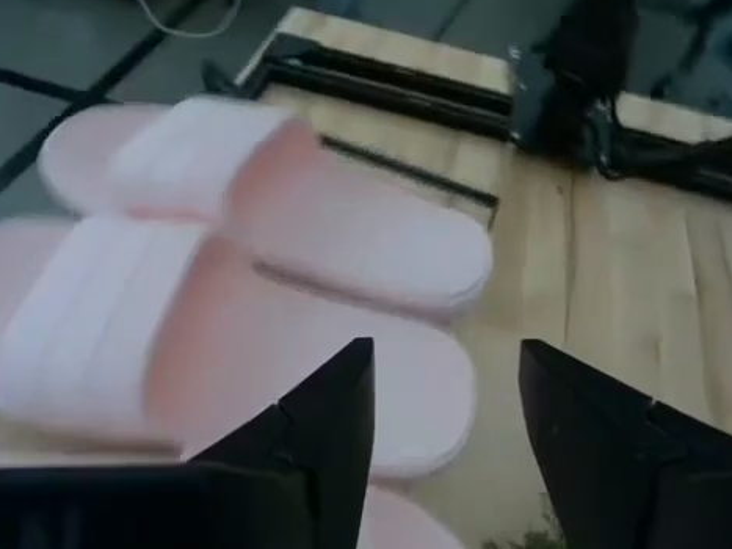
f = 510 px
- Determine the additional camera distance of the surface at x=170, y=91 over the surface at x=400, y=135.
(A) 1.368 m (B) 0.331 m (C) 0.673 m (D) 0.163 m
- A
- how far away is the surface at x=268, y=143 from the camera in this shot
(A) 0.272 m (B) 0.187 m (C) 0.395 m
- A
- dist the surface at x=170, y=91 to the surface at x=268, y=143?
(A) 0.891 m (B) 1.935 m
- B
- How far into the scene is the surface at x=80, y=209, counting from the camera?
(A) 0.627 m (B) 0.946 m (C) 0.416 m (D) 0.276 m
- D
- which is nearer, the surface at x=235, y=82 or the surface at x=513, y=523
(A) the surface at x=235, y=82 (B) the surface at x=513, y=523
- B
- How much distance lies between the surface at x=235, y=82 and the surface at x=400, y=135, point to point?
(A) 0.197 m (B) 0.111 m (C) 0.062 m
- A
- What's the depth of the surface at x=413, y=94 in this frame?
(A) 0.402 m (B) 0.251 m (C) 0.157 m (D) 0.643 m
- D
